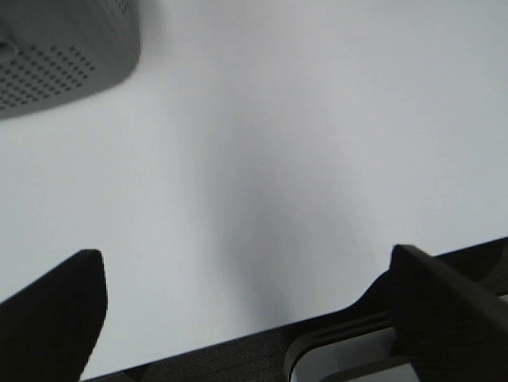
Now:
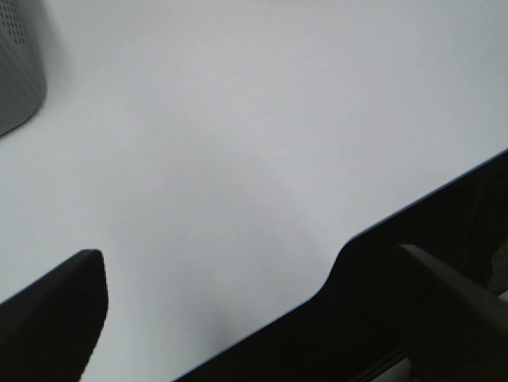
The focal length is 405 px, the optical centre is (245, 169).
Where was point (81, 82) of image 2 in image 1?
[174, 50]
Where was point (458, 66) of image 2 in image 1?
out of view
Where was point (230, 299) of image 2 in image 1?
[274, 295]
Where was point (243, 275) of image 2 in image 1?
[289, 277]
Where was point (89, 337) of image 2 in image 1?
on the gripper
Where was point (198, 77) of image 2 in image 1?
[286, 71]
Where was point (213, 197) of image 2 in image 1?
[277, 200]
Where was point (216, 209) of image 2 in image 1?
[277, 212]
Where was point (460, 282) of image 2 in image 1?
on the gripper
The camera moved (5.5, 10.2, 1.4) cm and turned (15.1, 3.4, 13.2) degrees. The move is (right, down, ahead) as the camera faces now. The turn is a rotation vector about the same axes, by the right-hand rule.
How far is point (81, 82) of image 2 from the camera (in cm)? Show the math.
In image 1: (174, 50)
Lens distortion: small
With the camera's turn undone = (174, 50) rotated by (-15.1, -3.4, -13.2) degrees = (139, 180)
Parallax in y = 180 - 82 = 98 px
Pixels from centre = 180 - 169 = 11 px
Depth = (focal length · move down - pixels from centre · move ahead) / parallax = (405 · 10.2 - 11 · 1.4) / 98 = (4131 - 15.4) / 98 = 4115.6 / 98 = 42.0 cm
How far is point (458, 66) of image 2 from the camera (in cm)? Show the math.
In image 1: out of view, so can't triangulate
Estimated depth ≈ 41.3 cm
